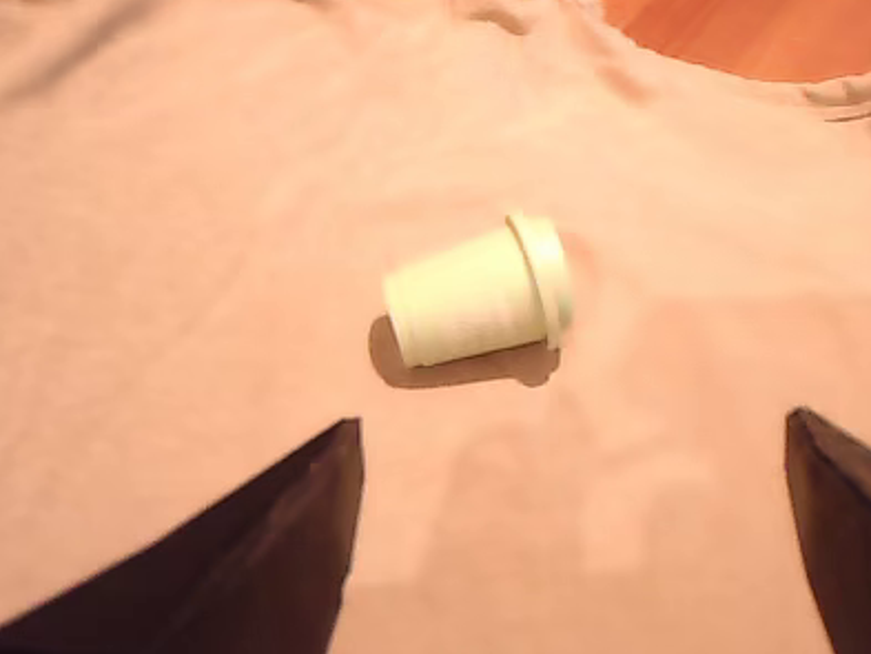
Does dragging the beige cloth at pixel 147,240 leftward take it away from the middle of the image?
Yes.

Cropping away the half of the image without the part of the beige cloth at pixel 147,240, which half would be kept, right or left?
Left.

